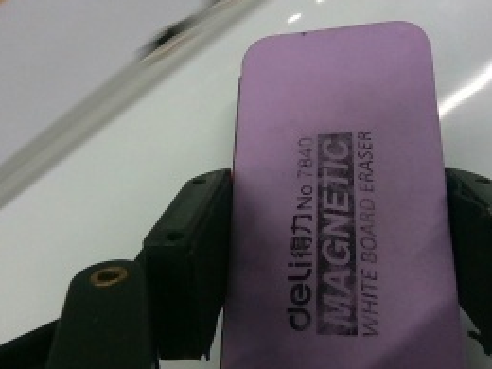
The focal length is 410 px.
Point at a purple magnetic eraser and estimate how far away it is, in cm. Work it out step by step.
Location: (343, 343)
Endpoints: (233, 218), (447, 218)
Apparent span = 447 - 233 = 214 px
Physical span ≈ 4.3 cm
Distance from the camera = focal length · physical span / apparent span = 410 · 4.3 / 214 = 8.2 cm
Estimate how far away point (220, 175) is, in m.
0.090
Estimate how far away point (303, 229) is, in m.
0.083
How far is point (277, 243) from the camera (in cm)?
8.3
